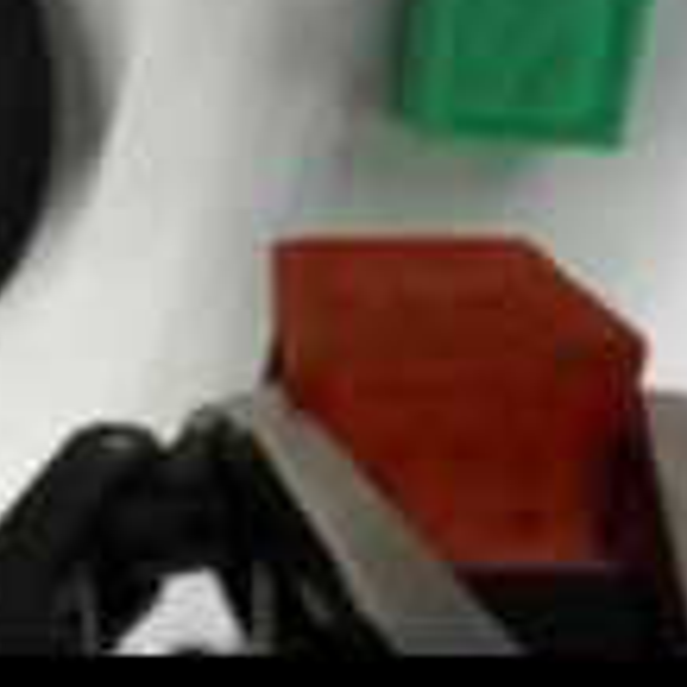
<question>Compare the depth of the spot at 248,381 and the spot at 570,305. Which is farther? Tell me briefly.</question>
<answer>Looks like the spot at 248,381.</answer>
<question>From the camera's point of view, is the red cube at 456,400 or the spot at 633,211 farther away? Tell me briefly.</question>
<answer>The spot at 633,211, I'd say.</answer>
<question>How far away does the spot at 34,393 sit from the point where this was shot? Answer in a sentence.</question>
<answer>I'd estimate 27.9 cm.</answer>
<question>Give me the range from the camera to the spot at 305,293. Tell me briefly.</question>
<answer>13.2 cm.</answer>
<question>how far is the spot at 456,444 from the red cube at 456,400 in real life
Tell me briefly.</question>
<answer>Best guess: 0.7 cm.</answer>
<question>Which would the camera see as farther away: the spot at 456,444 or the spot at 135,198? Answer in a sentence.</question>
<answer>The spot at 135,198, it's more distant.</answer>
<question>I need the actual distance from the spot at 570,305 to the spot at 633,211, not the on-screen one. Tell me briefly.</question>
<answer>Roughly 16.1 cm in a straight line.</answer>
